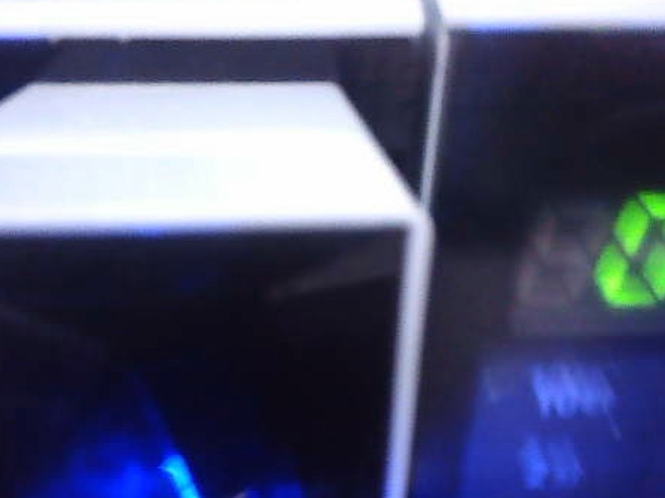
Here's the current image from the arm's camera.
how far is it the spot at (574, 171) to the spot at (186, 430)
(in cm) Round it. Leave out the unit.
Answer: 6
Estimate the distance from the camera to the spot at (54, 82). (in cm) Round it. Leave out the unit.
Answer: 8
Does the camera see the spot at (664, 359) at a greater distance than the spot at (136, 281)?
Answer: Yes.
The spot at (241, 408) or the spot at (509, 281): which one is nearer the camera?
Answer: spot at (241, 408)
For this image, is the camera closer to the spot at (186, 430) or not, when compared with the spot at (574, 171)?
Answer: Yes.
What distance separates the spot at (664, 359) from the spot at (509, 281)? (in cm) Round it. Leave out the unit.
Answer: 3
